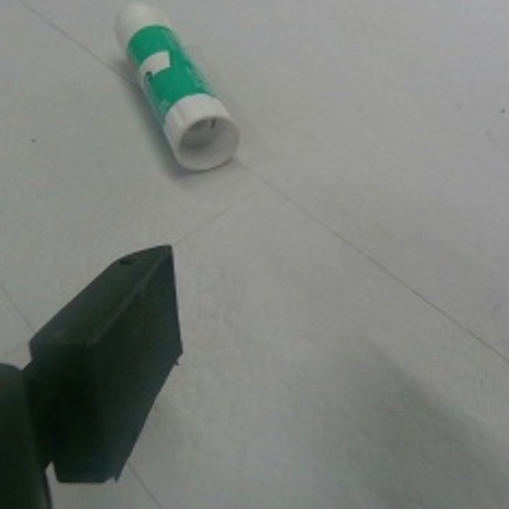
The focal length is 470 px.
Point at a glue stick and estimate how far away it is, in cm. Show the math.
Position in the image: (177, 85)
Endpoints: (148, 98), (199, 74)
Size in pixels = sqrt((199 - 148)**2 + (98 - 74)**2) = 56 px
True size ~ 2.2 cm
Depth = focal length * true size / size in pixels = 470 * 2.2 / 56 = 18.5 cm
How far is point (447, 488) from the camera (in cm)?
11.6
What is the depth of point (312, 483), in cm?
11.6
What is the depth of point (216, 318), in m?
0.144
